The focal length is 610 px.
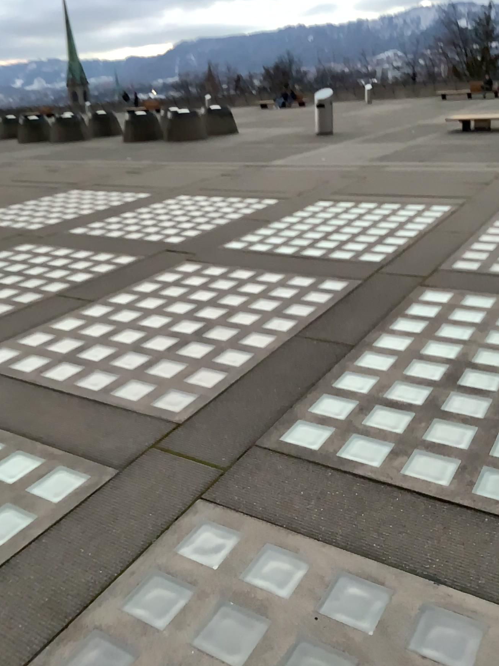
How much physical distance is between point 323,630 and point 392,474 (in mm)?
785

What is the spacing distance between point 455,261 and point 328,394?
7.48 feet

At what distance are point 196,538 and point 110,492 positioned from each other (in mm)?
462

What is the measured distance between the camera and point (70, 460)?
2.64 meters

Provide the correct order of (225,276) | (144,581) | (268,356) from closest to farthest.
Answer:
(144,581)
(268,356)
(225,276)

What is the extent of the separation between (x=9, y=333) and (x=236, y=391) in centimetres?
183

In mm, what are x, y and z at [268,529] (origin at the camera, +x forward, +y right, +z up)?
(2146, 66, -685)

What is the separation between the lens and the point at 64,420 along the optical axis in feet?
9.73

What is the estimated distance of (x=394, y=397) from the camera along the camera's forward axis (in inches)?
116

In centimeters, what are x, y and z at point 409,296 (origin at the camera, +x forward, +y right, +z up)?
(417, 109, 25)

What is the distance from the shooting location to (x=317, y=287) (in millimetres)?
4501

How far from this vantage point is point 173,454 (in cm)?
263

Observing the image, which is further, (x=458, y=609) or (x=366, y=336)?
(x=366, y=336)

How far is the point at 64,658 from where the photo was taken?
1722 mm

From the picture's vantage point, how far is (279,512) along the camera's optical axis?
2.22 m

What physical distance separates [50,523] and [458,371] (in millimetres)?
2062

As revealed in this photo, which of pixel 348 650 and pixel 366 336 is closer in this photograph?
pixel 348 650

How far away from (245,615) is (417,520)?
2.27 feet

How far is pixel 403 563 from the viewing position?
195 centimetres

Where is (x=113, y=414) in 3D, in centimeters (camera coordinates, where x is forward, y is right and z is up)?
(299, -66, -39)

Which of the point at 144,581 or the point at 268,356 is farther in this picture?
the point at 268,356

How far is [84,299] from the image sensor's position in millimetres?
4628

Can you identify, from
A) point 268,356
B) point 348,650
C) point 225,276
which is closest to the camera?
point 348,650
